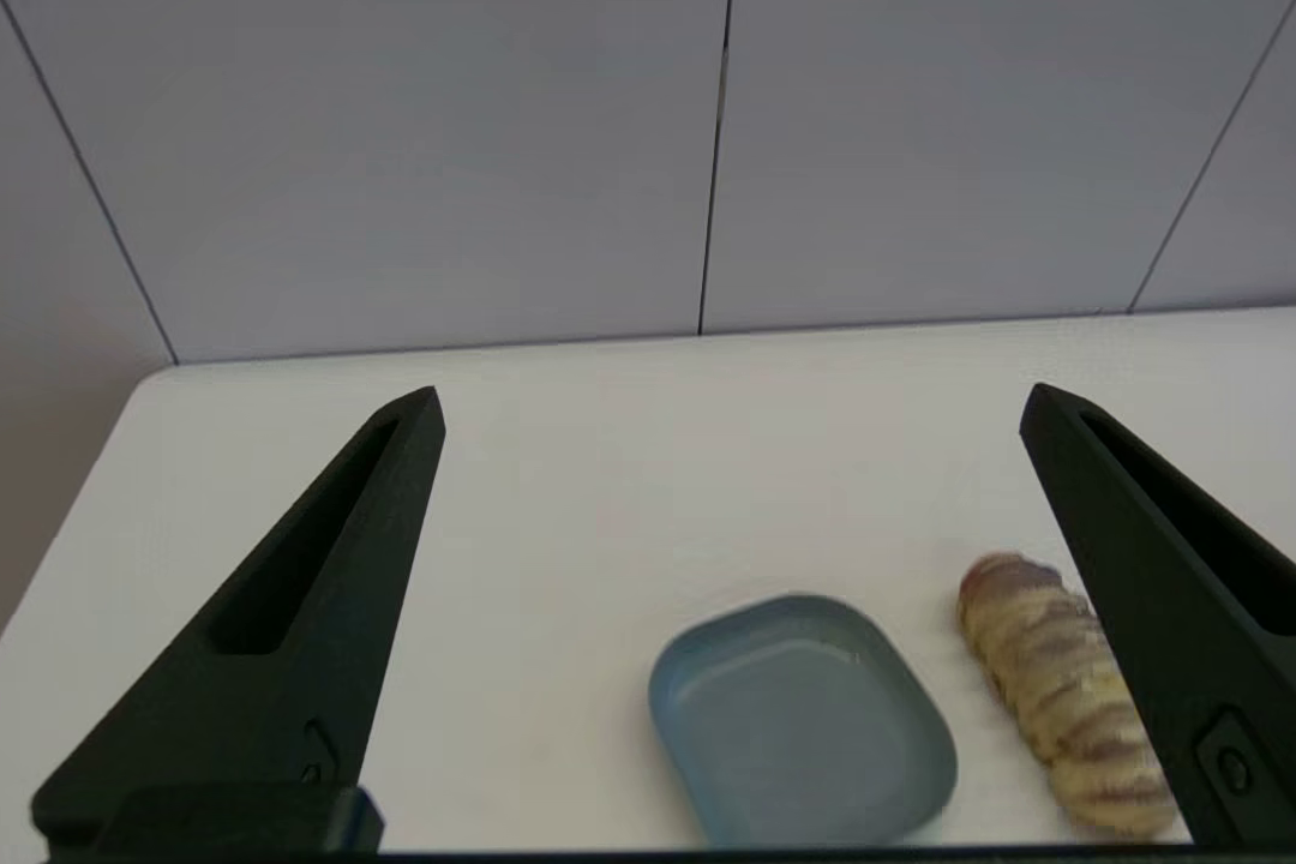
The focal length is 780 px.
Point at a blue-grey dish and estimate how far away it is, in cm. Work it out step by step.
Pixel: (798, 721)
Opposite edges: (685, 785), (914, 678)
Size in the image = √((914 - 685)² + (785 - 678)²) = 253 px
Actual size ≈ 12.8 cm
Depth = focal length × actual size / size in the image = 780 × 12.8 / 253 = 39.5 cm
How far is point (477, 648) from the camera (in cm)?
42.0
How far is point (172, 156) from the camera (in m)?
0.48
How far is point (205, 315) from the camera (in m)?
0.56
